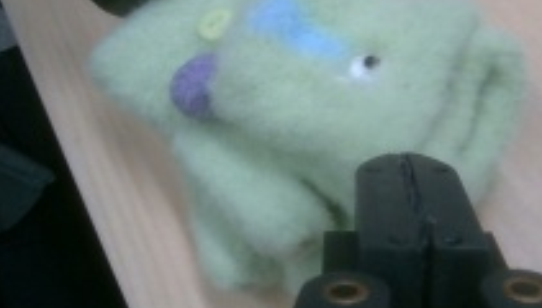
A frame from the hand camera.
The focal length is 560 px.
Operator: which is nearer, the surface at x=37, y=37 or the surface at x=348, y=124
Robot: surface at x=348, y=124
Operator: Where along the depth axis is the toy at x=312, y=96, counting from the camera, in centimeters? Digits only.
Robot: 13.6
Operator: How far back from the lens is the surface at x=134, y=301, in centimeters? Digits only.
Robot: 16.9
Operator: Can you tell if the surface at x=80, y=175 is closer to the camera than the surface at x=240, y=6? Yes or no?
Robot: No
Operator: What's the distance to the surface at x=504, y=183 from the camera position, in centimeters? Digits only.
Robot: 16.2
Operator: Say the depth of the surface at x=265, y=183. Report lengths in centimeters. Digits only.
Robot: 14.3
